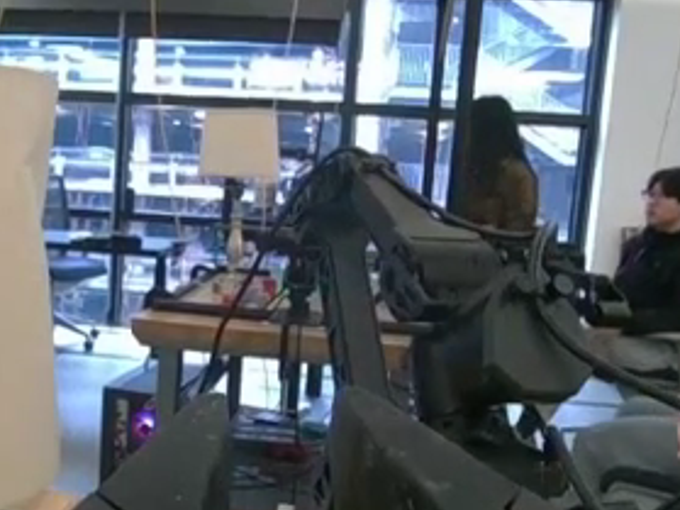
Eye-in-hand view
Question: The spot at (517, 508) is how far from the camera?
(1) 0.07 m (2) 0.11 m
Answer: 1

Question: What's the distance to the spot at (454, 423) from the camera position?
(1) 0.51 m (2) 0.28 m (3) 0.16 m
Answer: 1

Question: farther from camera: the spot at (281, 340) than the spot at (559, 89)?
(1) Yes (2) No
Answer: 2

